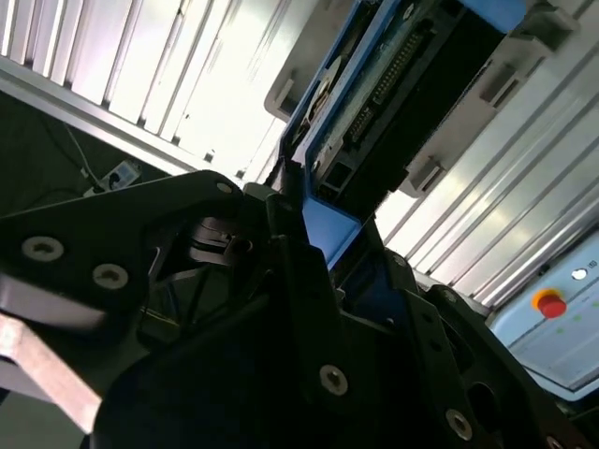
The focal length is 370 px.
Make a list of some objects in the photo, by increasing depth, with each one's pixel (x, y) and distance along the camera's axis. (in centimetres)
1. light blue control panel: [562, 354]; 52.4 cm
2. white electrical connector: [126, 172]; 130.6 cm

